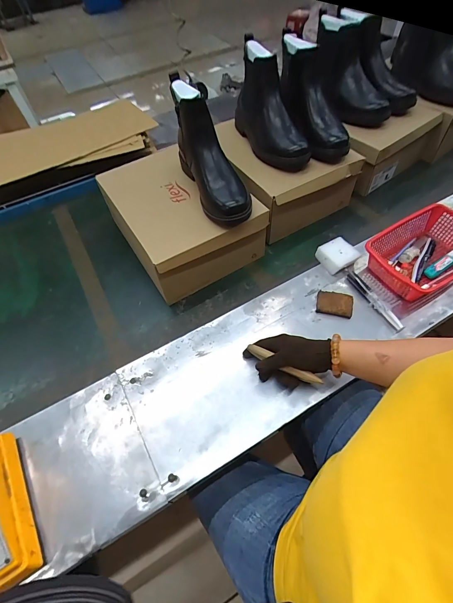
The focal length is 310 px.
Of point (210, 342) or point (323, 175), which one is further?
point (323, 175)

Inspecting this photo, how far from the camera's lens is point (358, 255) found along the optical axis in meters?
0.635

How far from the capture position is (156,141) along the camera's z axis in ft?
3.352

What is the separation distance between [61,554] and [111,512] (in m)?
0.074

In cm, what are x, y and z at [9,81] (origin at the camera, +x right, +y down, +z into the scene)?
(-117.3, -119.1, 167.3)

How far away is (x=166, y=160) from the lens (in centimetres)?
68.6

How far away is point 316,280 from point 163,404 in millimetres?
392

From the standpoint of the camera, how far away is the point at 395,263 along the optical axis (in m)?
0.642

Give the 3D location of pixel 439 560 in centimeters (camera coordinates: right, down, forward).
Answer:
(11.5, 14.0, 16.8)

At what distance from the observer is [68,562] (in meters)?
0.410

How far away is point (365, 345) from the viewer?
0.457m

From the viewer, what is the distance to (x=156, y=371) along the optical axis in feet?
1.822

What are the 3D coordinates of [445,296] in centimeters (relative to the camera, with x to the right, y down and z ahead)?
(42.9, -1.0, 60.8)

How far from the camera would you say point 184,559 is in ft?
3.289

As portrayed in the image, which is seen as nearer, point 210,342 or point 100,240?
point 210,342

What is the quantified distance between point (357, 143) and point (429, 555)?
0.760 metres

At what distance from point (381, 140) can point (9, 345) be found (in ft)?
3.040

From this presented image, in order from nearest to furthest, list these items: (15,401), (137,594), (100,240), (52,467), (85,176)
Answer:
(52,467)
(15,401)
(100,240)
(85,176)
(137,594)

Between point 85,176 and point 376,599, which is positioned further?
point 85,176

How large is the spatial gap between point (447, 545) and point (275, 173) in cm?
67.0

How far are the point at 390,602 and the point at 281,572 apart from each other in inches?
11.69

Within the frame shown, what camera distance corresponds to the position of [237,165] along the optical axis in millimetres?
711

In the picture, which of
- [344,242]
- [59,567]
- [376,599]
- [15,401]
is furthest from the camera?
[344,242]
